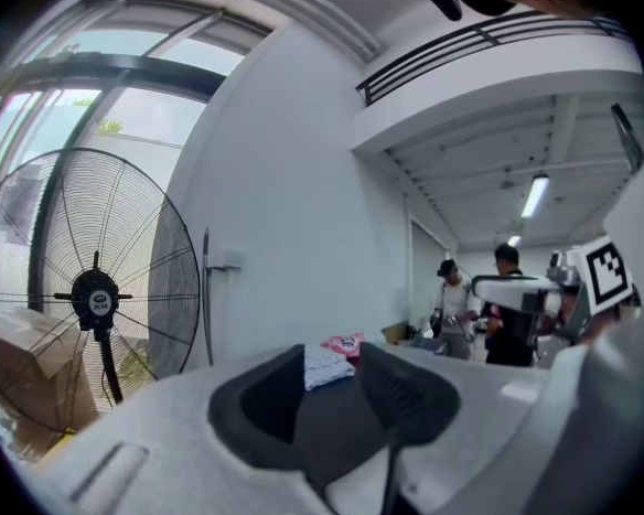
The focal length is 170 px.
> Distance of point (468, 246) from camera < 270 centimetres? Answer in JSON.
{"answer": false}
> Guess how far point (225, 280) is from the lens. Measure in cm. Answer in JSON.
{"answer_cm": 72}
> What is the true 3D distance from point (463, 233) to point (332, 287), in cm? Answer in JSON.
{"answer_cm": 435}
